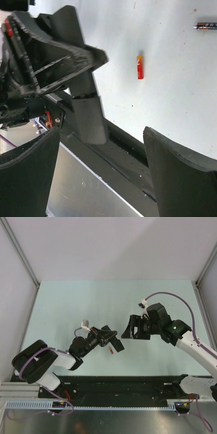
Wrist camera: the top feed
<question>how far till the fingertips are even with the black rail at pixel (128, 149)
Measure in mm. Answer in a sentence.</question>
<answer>Along the tool axis, the black rail at pixel (128, 149) sits beyond the tool tip by 100 mm.</answer>
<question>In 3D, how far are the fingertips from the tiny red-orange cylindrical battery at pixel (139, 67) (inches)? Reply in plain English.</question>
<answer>Straight-line range from the fingertips to the tiny red-orange cylindrical battery at pixel (139, 67): 8.3 in.</answer>
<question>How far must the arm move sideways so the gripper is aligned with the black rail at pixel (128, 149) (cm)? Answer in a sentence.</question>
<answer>Compared with the fingertips, the black rail at pixel (128, 149) sits off to the side by 5.8 cm right.</answer>
